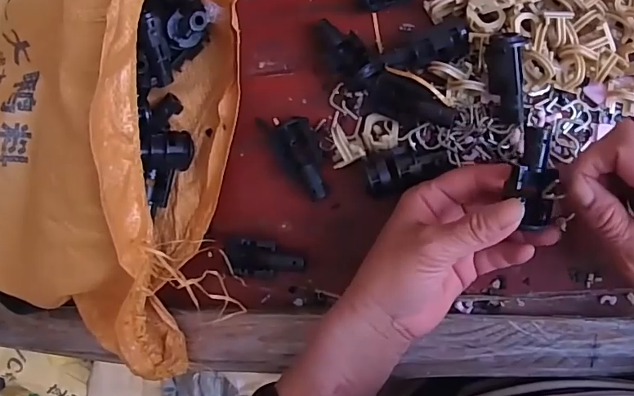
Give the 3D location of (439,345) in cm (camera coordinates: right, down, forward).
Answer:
(7.5, 9.2, 29.8)

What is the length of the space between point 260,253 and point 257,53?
136mm

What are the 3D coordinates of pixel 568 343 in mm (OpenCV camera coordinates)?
(154, 90, 275)

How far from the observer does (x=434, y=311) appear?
0.906 feet

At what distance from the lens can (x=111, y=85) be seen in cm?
23.9

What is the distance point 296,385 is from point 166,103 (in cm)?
20.3

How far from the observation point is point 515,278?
0.300 meters

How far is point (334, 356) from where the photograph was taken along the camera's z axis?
26.9 centimetres

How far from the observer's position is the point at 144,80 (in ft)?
1.041

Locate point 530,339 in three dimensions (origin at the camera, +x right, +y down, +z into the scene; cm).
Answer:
(13.1, 8.8, 28.3)

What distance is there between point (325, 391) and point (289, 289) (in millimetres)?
82

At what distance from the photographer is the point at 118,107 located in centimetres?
24.6

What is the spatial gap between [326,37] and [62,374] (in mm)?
1077

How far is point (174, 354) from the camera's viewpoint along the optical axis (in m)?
0.333

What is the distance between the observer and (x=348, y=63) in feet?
1.034

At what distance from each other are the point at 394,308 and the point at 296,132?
0.423ft

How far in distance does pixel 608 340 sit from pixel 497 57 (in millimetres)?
189

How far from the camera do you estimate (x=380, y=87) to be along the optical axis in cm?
30.4
